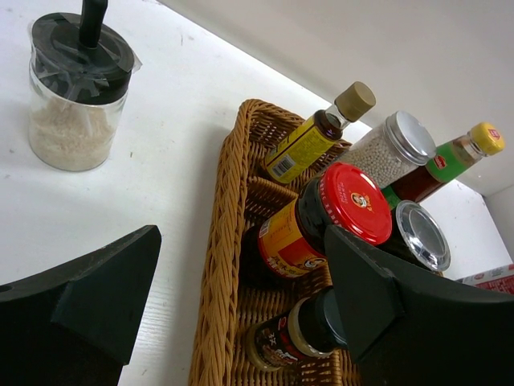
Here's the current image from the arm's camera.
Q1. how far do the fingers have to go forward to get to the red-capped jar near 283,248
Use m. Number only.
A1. 0.045

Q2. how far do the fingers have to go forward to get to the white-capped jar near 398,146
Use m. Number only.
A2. 0.142

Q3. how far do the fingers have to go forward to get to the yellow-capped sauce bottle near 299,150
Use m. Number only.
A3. 0.166

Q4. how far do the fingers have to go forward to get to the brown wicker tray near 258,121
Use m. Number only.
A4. 0.231

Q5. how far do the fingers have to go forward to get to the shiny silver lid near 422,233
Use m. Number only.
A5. 0.056

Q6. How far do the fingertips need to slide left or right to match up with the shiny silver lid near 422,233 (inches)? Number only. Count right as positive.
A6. 5.6

